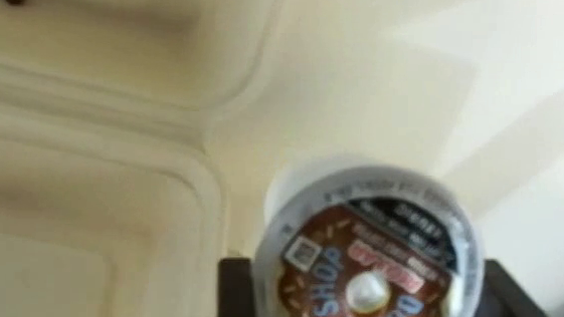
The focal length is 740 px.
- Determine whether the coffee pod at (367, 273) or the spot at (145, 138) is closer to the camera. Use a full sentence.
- Between the spot at (145, 138) and the coffee pod at (367, 273), the nearer to the camera turns out to be the coffee pod at (367, 273).
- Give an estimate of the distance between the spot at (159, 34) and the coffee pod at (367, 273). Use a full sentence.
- The straight-line distance between the spot at (159, 34) and the coffee pod at (367, 273) is 163 mm.
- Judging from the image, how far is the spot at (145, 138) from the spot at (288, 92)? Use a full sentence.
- The distance from the spot at (145, 138) to the spot at (288, 92) is 76 mm.
